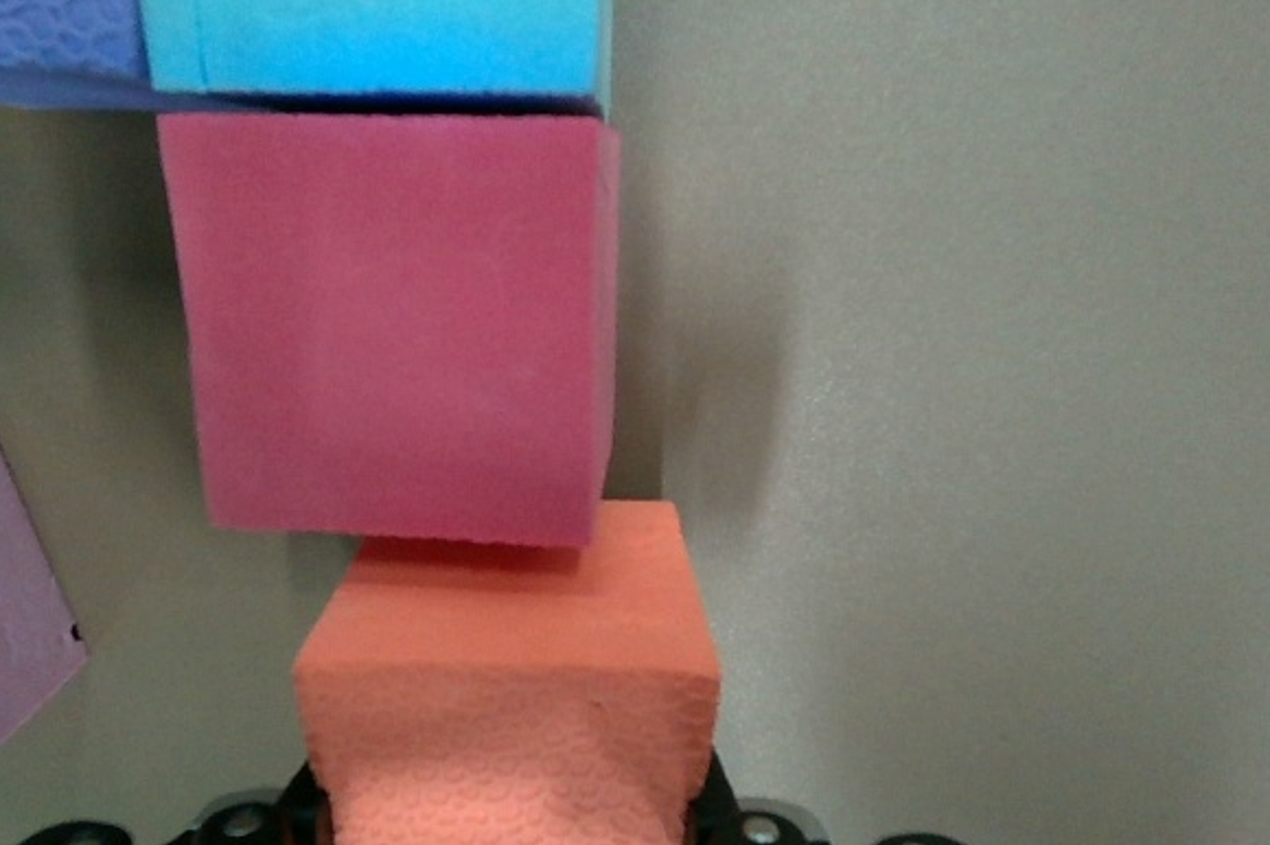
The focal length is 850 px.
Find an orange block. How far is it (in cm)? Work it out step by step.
Pixel: (509, 701)
Edge pixels: (323, 781), (713, 724)
Apparent span = sqrt((713 - 323)^2 + (781 - 724)^2) = 394 px
True span: about 5.9 cm
Depth = focal length * true span / apparent span = 850 * 5.9 / 394 = 12.7 cm
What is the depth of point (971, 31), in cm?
15.1
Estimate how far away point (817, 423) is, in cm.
17.6
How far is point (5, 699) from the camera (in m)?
0.181
